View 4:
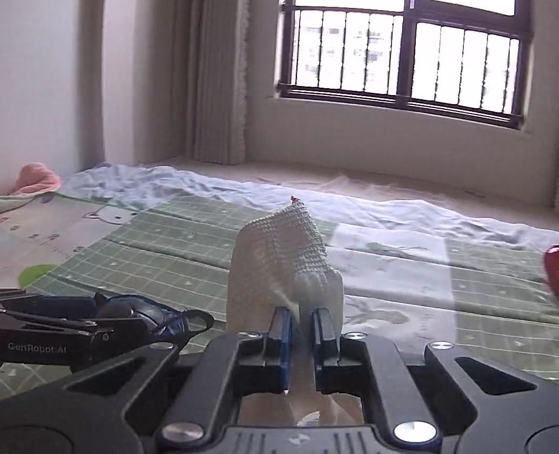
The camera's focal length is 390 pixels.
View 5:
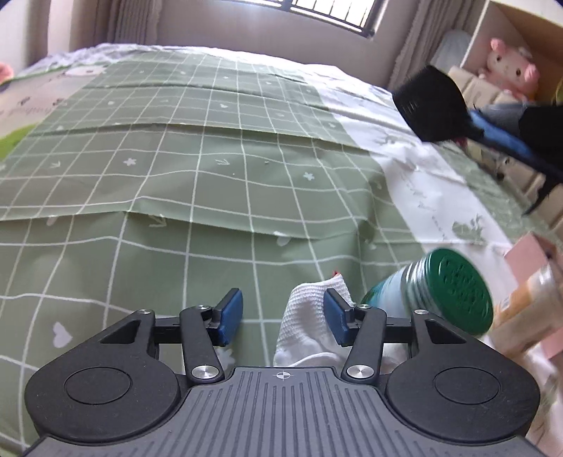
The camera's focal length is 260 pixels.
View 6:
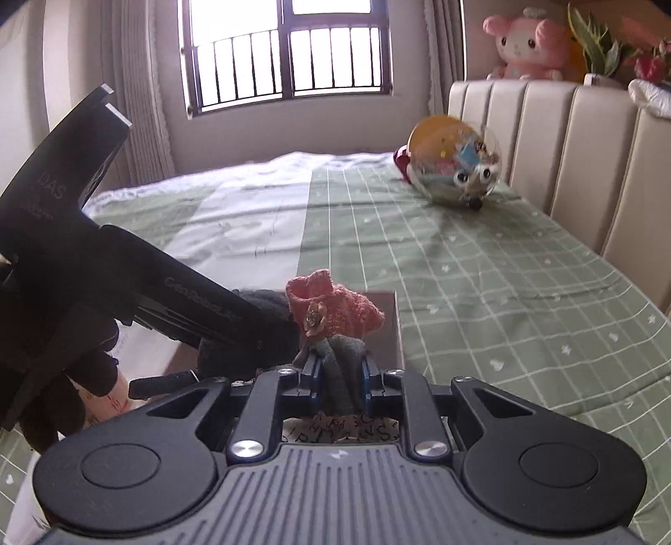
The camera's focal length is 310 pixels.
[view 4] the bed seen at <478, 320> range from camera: 0.67 meters
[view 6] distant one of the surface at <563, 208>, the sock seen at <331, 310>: The surface at <563, 208>
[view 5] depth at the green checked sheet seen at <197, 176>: 0.23 meters
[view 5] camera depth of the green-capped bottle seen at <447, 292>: 0.12 meters
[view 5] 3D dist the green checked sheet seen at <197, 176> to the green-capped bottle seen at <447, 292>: 0.22 meters
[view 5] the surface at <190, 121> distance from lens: 0.33 meters
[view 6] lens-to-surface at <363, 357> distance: 0.12 meters
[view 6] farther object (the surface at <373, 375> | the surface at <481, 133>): The surface at <481, 133>
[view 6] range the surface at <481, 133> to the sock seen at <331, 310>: 0.65 meters
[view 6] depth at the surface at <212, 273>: 0.47 meters
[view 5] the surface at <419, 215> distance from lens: 0.32 meters
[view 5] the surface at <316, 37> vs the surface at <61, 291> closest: The surface at <61, 291>
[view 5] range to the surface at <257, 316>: 0.16 meters
